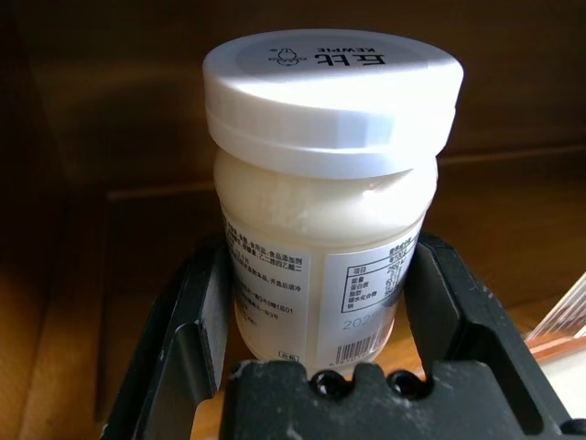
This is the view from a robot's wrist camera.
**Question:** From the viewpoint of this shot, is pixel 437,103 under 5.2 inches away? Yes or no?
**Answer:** Yes.

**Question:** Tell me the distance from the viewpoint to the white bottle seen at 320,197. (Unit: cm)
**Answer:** It's 6.7 centimeters away.

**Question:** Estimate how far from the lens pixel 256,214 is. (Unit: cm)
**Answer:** I'd say 7.2 centimeters.

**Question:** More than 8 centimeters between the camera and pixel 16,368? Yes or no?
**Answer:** Yes.

